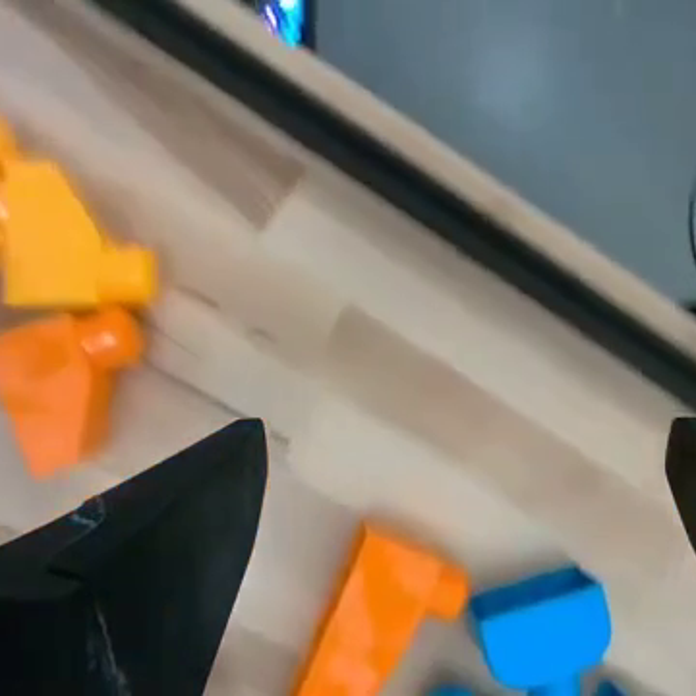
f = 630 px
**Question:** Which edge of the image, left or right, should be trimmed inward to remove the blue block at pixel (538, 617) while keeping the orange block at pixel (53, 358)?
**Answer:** Right.

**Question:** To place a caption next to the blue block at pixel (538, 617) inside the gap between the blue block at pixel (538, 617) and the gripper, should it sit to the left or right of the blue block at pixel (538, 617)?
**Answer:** Left.

